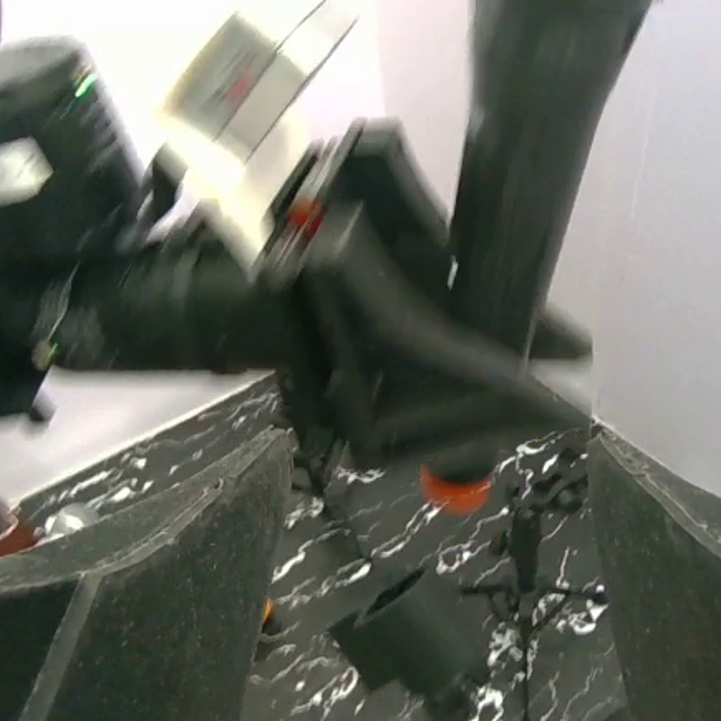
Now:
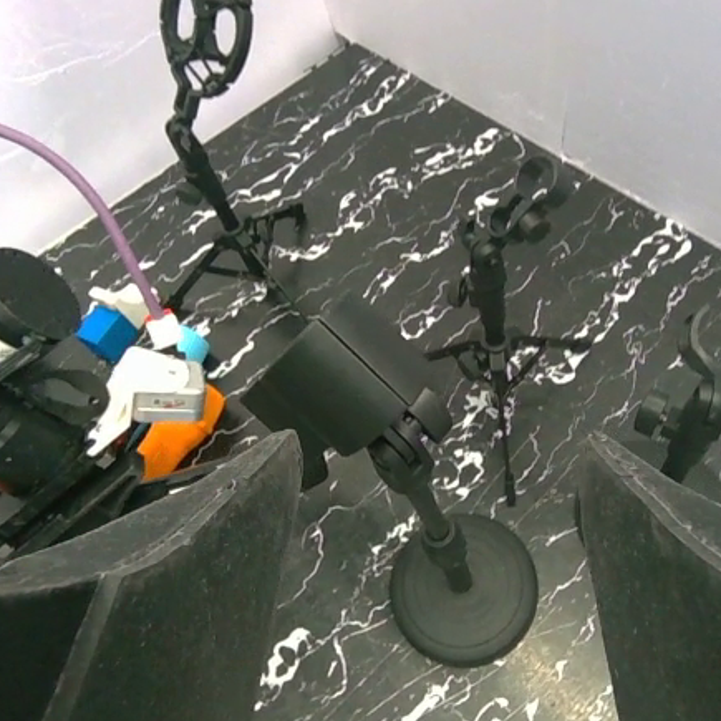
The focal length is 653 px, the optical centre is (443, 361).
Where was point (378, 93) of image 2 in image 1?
hidden
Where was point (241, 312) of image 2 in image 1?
[297, 523]
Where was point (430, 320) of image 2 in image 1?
[466, 554]
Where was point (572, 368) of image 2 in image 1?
[593, 619]
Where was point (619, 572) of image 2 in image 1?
on the gripper
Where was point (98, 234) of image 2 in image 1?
[184, 434]
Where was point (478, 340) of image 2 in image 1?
[510, 585]
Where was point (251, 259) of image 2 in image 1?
[317, 478]
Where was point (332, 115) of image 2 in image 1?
hidden
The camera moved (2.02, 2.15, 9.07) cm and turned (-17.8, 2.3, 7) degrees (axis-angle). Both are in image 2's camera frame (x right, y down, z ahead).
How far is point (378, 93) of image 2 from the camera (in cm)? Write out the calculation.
Match in image 1: hidden, so can't triangulate
Estimated depth: about 80.1 cm
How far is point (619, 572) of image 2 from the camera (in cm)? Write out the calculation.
Match in image 1: it moves with the camera, so can't triangulate
Estimated depth: about 11.5 cm
